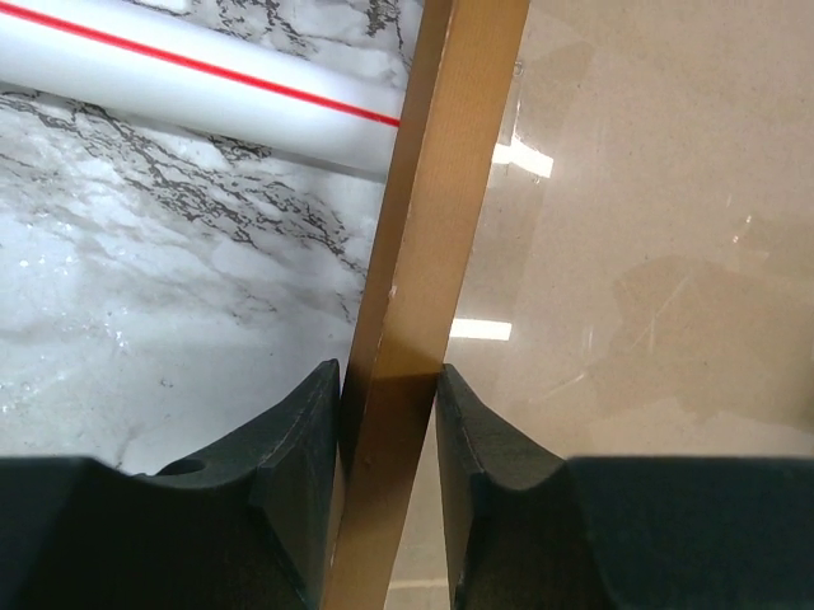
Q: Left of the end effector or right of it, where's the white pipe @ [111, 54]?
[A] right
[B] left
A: B
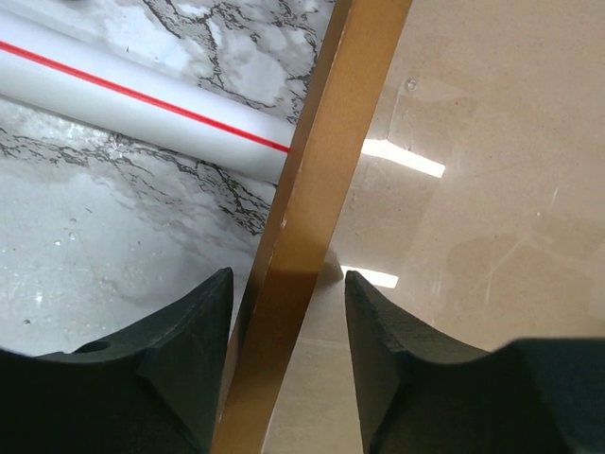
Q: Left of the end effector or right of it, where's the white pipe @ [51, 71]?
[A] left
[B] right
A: A
